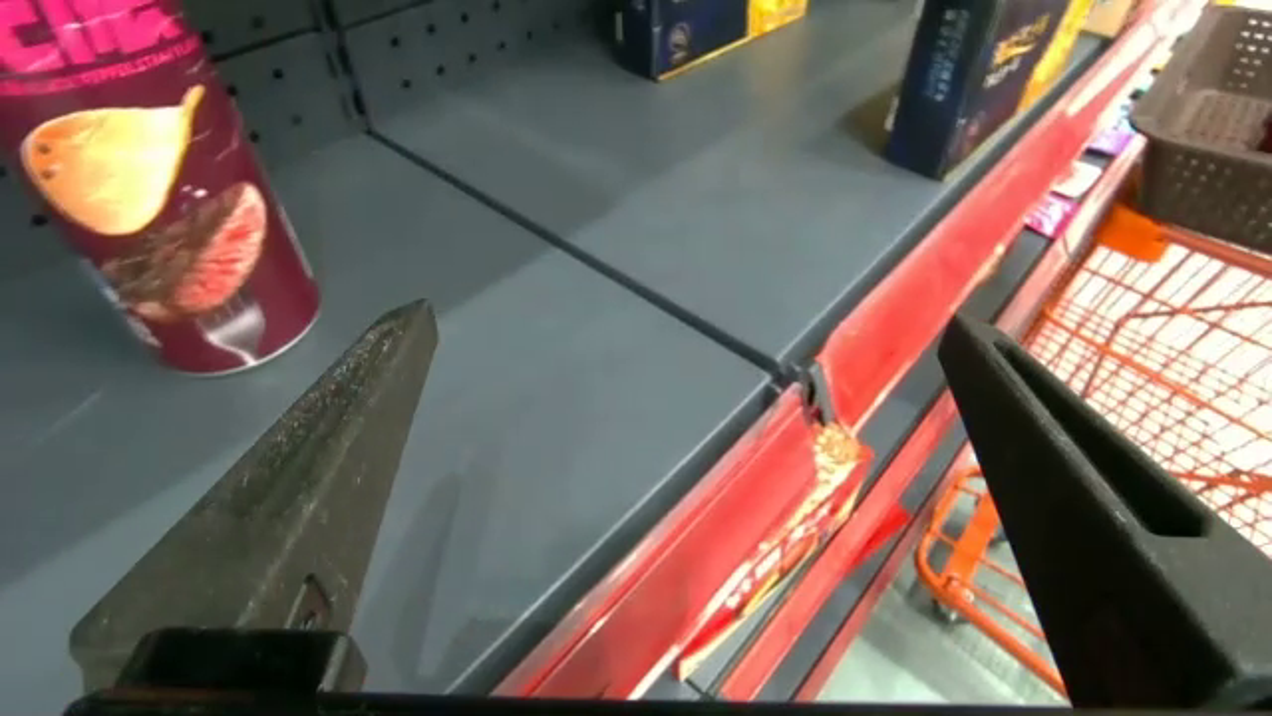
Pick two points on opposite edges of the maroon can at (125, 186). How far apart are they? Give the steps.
True span ≈ 6.6 cm
Opposite edges: (55, 226), (241, 120)
Apparent span = sqrt((241 - 55)^2 + (226 - 120)^2) = 214 px
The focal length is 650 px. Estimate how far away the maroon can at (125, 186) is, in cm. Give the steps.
Depth = focal length * true span / apparent span = 650 * 6.6 / 214 = 20.0 cm
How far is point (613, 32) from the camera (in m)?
0.45
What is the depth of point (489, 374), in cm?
24.6
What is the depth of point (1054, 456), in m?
0.09
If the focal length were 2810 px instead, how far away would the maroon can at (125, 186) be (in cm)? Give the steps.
Depth = focal length * true span / apparent span = 2810 * 6.6 / 214 = 86.7 cm
